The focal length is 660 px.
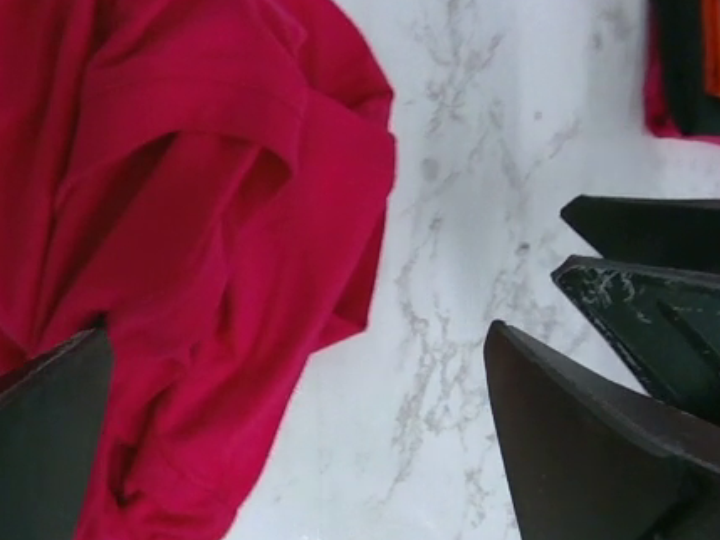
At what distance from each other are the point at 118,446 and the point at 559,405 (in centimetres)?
19.3

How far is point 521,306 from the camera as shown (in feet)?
1.391

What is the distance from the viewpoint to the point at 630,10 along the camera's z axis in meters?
0.463

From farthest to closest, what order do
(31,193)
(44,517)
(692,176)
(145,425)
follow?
(692,176) → (145,425) → (31,193) → (44,517)

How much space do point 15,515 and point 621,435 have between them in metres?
0.089

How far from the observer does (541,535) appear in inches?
4.73

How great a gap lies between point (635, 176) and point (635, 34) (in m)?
0.099

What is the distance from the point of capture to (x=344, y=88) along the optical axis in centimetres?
30.2

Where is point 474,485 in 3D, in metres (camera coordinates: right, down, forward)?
(0.070, 0.134, 0.416)

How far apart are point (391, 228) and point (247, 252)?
114 mm

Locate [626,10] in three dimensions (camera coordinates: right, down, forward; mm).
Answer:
(181, -177, 460)

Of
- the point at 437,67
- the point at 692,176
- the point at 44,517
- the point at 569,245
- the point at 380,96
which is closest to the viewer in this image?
the point at 44,517

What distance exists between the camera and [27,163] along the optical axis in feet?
0.637

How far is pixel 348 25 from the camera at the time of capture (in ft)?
1.009

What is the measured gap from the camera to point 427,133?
35.3cm

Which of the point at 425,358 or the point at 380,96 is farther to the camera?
the point at 425,358

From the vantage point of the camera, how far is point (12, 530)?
0.314ft

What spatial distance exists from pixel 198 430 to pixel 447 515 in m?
0.210

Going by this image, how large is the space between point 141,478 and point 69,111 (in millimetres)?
141

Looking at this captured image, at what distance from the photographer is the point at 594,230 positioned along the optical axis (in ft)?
1.030

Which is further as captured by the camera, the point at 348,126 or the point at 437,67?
the point at 437,67

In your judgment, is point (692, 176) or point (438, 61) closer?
point (438, 61)

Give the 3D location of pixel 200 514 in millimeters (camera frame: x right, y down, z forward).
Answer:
(-65, 100, 264)
